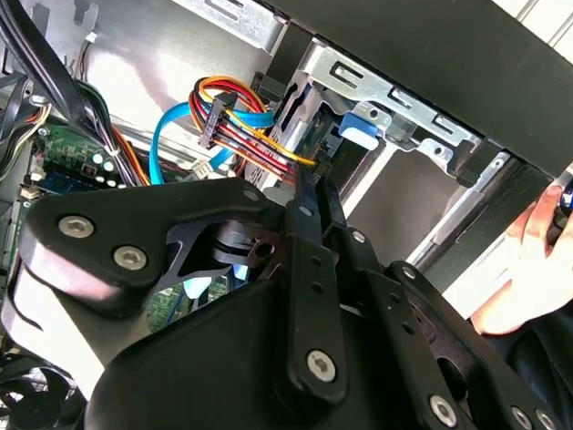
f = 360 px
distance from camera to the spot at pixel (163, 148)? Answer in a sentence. The distance from the camera to the spot at pixel (163, 148) is 310 millimetres.
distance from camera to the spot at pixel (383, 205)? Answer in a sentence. The distance from the camera to the spot at pixel (383, 205) is 257 millimetres.
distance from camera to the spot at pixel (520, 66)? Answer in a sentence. The distance from the camera to the spot at pixel (520, 66) is 128 millimetres.
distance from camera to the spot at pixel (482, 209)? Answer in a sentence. The distance from the camera to the spot at pixel (482, 209) is 161 millimetres.
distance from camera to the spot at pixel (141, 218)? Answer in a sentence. The distance from the camera to the spot at pixel (141, 218) is 81 millimetres.
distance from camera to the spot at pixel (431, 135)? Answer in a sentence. The distance from the camera to the spot at pixel (431, 135) is 155 millimetres.
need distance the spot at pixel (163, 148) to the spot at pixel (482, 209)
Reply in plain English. Straight-line distance, the spot at pixel (163, 148) to the spot at pixel (482, 209): 250 millimetres.
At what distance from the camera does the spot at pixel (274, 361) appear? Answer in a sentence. The image puts the spot at pixel (274, 361) at a depth of 69 millimetres.
